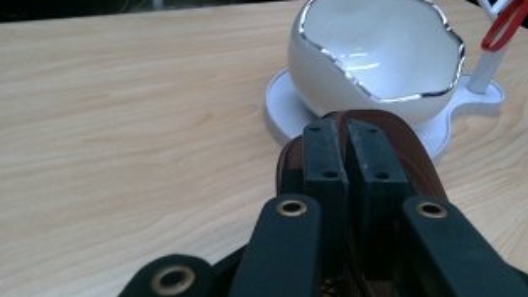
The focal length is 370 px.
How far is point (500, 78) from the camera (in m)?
0.445
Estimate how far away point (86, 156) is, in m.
0.266
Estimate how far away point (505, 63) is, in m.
0.482
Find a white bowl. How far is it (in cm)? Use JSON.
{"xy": [377, 49], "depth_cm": 33.9}
